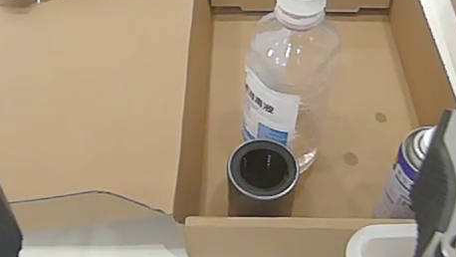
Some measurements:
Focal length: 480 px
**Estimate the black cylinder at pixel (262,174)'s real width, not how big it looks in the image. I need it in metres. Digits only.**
0.048

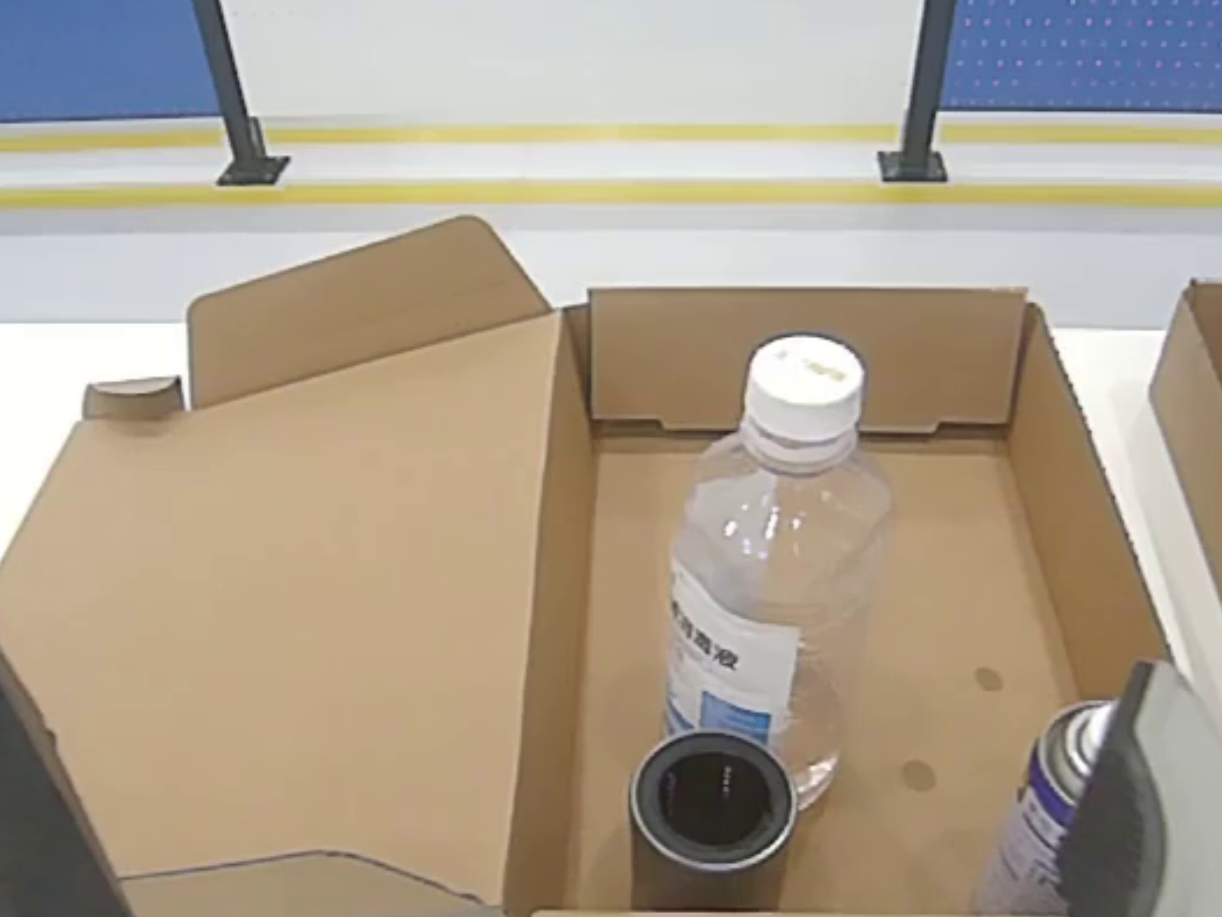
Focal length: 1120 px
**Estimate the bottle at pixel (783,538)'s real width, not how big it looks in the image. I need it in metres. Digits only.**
0.060

